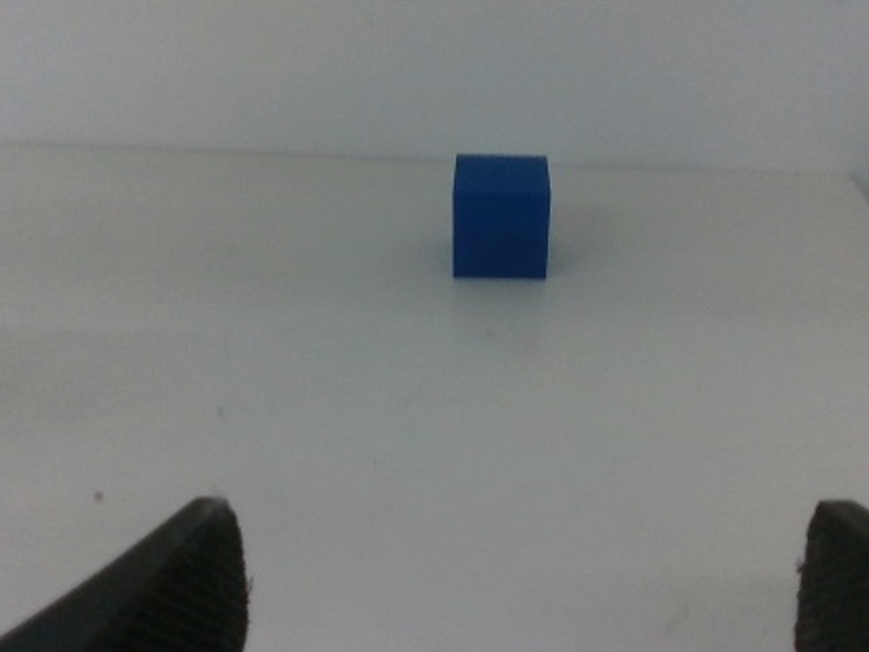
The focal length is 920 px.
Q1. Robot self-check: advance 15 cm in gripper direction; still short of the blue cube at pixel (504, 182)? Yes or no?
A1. Yes

